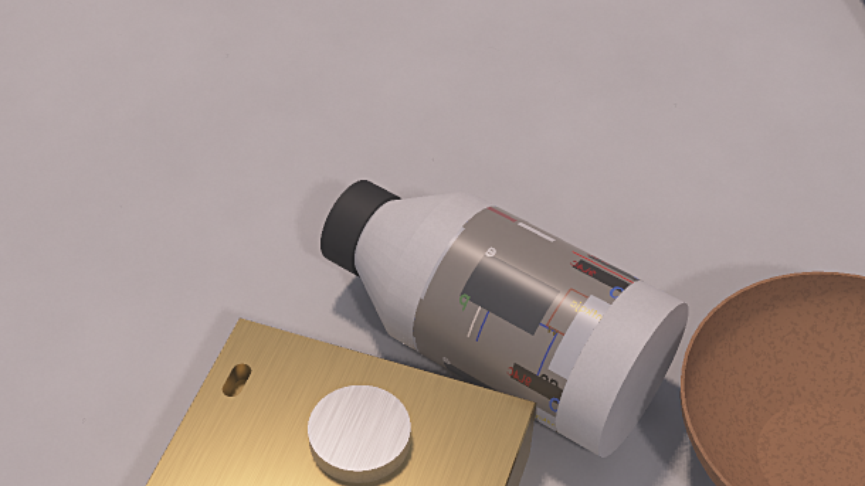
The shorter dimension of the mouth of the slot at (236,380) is 0.6 centimeters.
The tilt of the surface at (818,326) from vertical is 43°.
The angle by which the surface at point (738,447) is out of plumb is 57°.
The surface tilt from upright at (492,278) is 66°.
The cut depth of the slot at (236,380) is 0.8 centimeters.
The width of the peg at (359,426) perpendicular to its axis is 3.0 centimeters.
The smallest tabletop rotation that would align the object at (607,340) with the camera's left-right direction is 35°.
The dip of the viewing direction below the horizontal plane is 48°.
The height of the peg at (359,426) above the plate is 0.6 centimeters.
